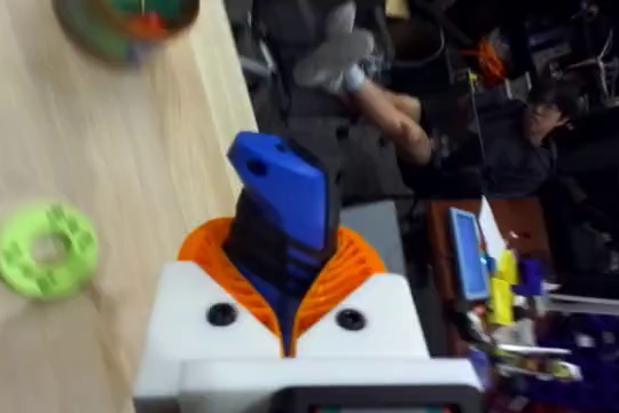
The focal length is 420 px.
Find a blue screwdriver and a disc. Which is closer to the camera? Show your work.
Blue screwdriver: pixel (280, 212), depth ≈ 15.8 cm
Disc: pixel (44, 249), depth ≈ 38.2 cm
Compare the depths: 15.8 < 38.2
Closer: blue screwdriver
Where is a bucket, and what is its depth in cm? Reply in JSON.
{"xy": [131, 17], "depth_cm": 42.5}
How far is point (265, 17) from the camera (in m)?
1.453
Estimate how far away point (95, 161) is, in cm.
44.7
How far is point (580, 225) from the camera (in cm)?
247.7
